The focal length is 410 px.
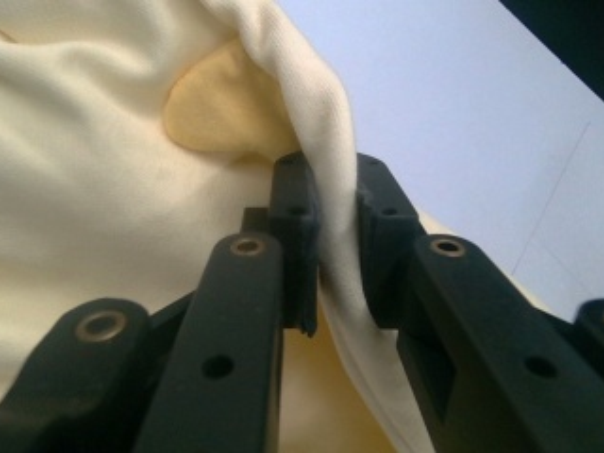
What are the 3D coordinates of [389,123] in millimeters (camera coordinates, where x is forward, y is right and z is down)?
(250, 53, -63)

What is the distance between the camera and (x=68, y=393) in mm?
51

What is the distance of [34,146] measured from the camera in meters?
0.126

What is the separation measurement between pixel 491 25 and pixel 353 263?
372mm

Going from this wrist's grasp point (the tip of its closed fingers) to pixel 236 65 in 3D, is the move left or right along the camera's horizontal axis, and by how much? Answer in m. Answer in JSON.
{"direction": "left", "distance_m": 0.023}

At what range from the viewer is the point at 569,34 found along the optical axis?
628mm

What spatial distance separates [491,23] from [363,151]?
0.810 ft

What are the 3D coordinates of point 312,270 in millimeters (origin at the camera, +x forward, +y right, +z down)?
(93, 2, 10)

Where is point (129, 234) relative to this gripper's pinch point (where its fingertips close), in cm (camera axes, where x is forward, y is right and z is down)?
(2.6, -6.0, 0.7)

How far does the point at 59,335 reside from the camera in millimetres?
60

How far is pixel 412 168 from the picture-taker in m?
0.240

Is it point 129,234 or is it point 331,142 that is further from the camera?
point 129,234

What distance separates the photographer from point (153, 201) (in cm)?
13.5

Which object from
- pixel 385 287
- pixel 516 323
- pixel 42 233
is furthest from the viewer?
pixel 42 233

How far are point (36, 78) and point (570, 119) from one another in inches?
15.31

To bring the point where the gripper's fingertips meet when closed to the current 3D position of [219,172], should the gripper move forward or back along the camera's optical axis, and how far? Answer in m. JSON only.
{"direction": "forward", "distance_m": 0.038}

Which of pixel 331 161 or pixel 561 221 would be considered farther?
pixel 561 221

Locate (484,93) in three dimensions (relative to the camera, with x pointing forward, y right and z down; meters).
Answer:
(0.312, 0.139, -0.101)

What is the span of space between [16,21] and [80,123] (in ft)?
0.144

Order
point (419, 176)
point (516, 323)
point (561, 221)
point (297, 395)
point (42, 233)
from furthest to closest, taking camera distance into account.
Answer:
point (561, 221)
point (419, 176)
point (297, 395)
point (42, 233)
point (516, 323)

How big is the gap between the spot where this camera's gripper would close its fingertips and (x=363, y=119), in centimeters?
15.0

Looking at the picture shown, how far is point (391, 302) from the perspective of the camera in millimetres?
93

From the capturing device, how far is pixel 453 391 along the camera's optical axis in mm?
64

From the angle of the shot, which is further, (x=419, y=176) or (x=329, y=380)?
(x=419, y=176)

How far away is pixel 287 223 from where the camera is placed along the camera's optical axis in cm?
8.8
